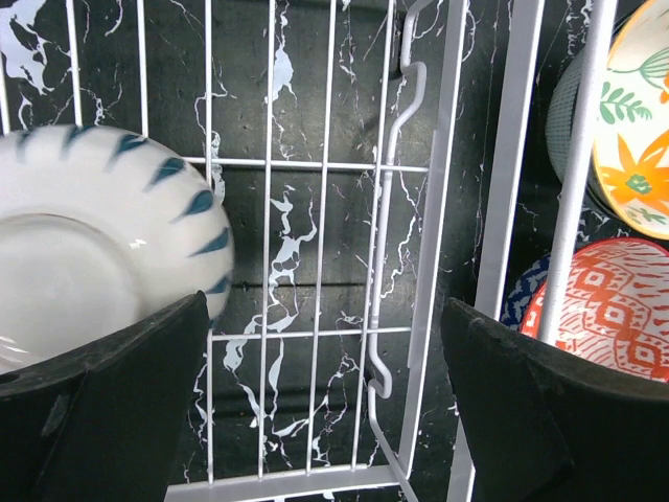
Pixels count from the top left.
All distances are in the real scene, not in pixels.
Next, the distance between the point at (241, 357) and the point at (523, 256).
Answer: roughly 194 mm
Could you estimate how far the point at (626, 298) is from the camera?
Answer: roughly 262 mm
Point to the yellow bowl, then give the depth in millimetres. Don't guess: give "missing" if it isn't shown.
Answer: (632, 136), 237 mm
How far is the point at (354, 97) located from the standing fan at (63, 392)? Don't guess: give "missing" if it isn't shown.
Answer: missing
